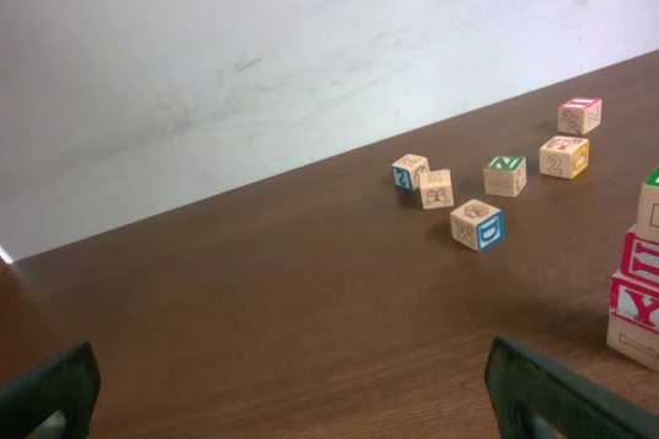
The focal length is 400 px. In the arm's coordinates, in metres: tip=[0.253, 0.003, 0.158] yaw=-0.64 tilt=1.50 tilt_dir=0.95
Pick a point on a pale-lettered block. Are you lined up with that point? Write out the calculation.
Pale-lettered block: at (564, 159)
Where the gripper would land if it went straight down: below the picture
Error right in the picture ≈ 0.226 m
Error up in the picture ≈ 0.291 m
Picture right, in the arm's axes = (cos(yaw), sin(yaw)) = (cos(-0.64), sin(-0.64)) = (0.802, -0.597)
Picture up, in the arm's axes = (-sin(yaw), cos(yaw)) = (0.597, 0.802)
Move = error right × picture right + error up × picture up = 0.226 × (0.802, -0.597) + 0.291 × (0.597, 0.802) = (0.355, 0.098) m
Goal = tip + move = (0.253, 0.003) + (0.355, 0.098) = (0.608, 0.101) m
Distance to move = √(0.355² + 0.098²) = 0.368 m
Lined up (within 0.02 m)? 0.368 ≥ 0.02, so no
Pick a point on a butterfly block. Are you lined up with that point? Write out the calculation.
Butterfly block: at (504, 171)
Where the gripper would land if it went straight down: below the picture
Error right in the picture ≈ 0.169 m
Error up in the picture ≈ 0.288 m
Picture right, in the arm's axes = (cos(yaw), sin(yaw)) = (cos(-0.64), sin(-0.64)) = (0.802, -0.597)
Picture up, in the arm's axes = (-sin(yaw), cos(yaw)) = (0.597, 0.802)
Move = error right × picture right + error up × picture up = 0.169 × (0.802, -0.597) + 0.288 × (0.597, 0.802) = (0.307, 0.130) m
Goal = tip + move = (0.253, 0.003) + (0.307, 0.130) = (0.560, 0.133) m
Distance to move = √(0.307² + 0.130²) = 0.333 m
Lined up (within 0.02 m)? 0.333 ≥ 0.02, so no
